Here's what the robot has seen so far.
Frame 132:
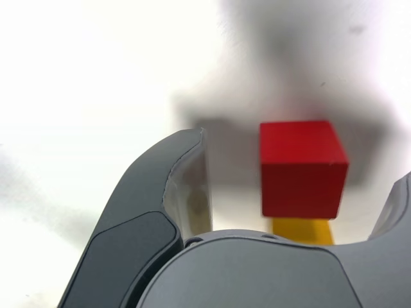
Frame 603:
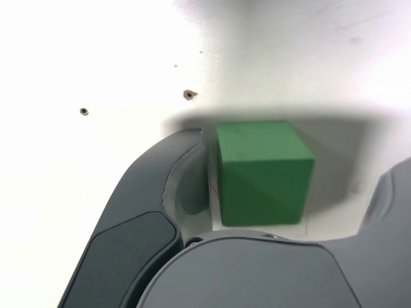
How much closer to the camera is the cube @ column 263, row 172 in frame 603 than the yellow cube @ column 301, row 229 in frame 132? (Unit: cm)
6.3

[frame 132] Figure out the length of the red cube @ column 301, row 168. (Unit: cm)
5.4

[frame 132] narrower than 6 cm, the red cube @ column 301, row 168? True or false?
true

